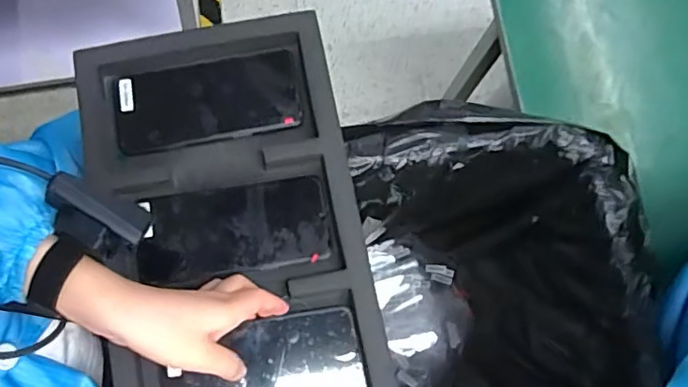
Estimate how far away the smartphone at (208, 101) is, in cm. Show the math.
Edges: (113, 119), (300, 86)
Actual size across the line of sight: about 16.9 cm
Size in the image = sqrt((300 - 113)^2 + (119 - 86)^2) = 190 px
Focal length: about 580 px
Distance from the camera = focal length * actual size / size in the image = 580 * 16.9 / 190 = 51.6 cm
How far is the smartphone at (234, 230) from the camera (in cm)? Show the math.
Edges: (136, 249), (331, 220)
Actual size across the line of sight: about 16.7 cm
Size in the image = sqrt((331 - 136)^2 + (249 - 220)^2) = 197 px
Distance from the camera = focal length * actual size / size in the image = 580 * 16.7 / 197 = 49.2 cm
